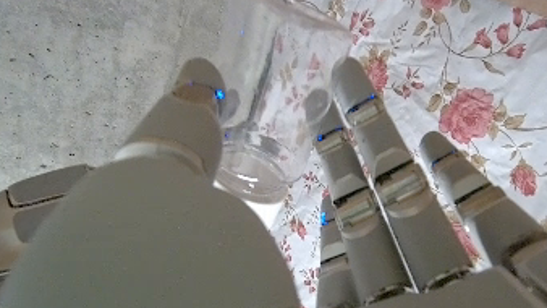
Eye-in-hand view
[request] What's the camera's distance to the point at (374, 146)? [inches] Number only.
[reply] 4.9
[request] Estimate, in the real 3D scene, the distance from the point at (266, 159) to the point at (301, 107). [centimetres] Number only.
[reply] 2.2
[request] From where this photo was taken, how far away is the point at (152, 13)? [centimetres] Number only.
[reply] 81.0
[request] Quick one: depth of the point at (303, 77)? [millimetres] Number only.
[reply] 127
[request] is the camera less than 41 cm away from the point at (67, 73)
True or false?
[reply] False
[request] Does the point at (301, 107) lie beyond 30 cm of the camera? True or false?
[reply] False
